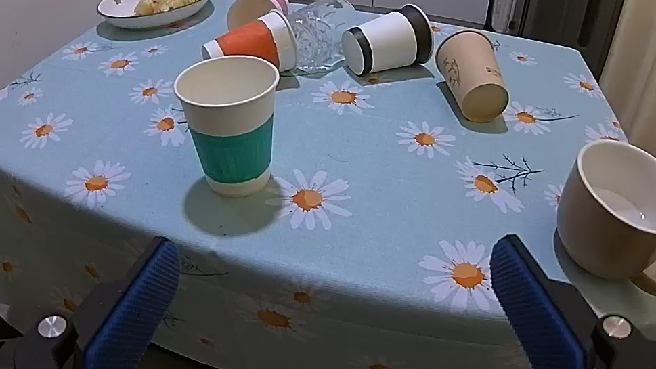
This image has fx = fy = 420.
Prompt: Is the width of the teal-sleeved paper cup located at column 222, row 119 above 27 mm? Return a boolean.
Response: true

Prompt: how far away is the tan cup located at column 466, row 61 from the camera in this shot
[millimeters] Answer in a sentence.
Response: The tan cup located at column 466, row 61 sits 408 mm from the camera.

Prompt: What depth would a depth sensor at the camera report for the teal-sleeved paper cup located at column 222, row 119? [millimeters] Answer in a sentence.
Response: The teal-sleeved paper cup located at column 222, row 119 lies at roughly 266 mm from the camera.

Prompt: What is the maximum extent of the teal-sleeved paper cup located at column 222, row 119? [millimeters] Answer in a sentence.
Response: Physically, the teal-sleeved paper cup located at column 222, row 119 is about 106 mm in length.

